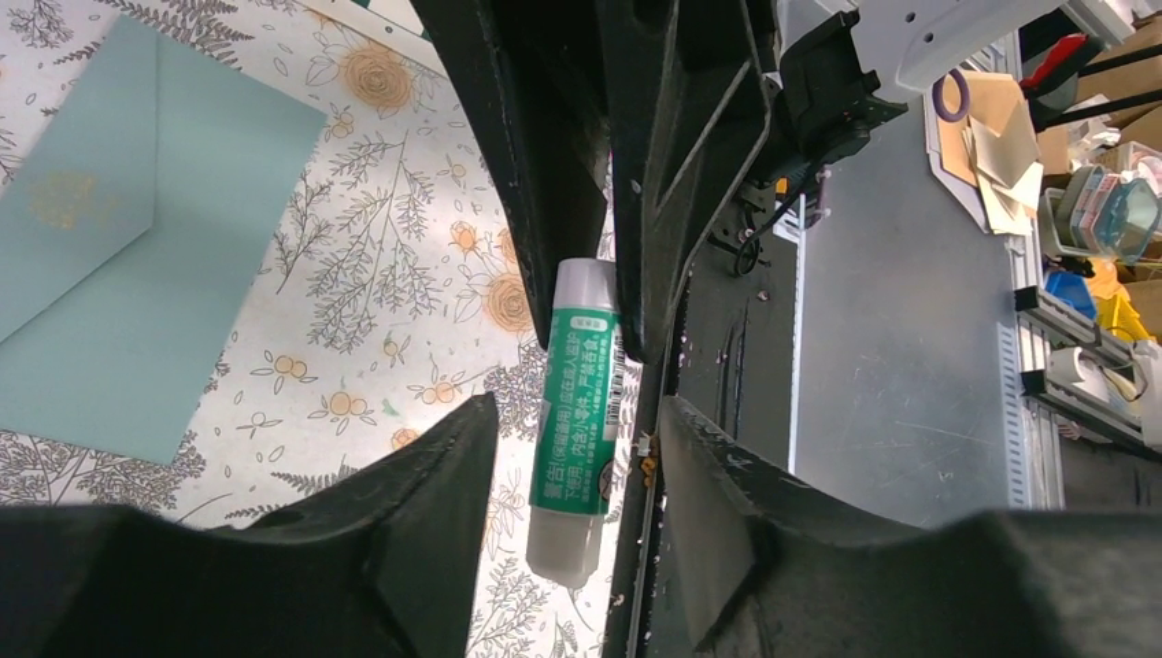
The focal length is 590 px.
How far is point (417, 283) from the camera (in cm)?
37.0
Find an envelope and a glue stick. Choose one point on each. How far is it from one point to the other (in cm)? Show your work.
Envelope: at (199, 150), depth ~ 32.4 cm
Glue stick: at (587, 357), depth ~ 13.8 cm
Difference across the image ~ 24.0 cm
Depth difference = 32.4 - 13.8 = 18.6 cm
Total distance = sqrt(difference across the image**2 + depth difference**2) = sqrt(24.0**2 + 18.6**2) = 30.4 cm
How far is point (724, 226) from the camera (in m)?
0.501
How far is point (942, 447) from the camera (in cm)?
60.0
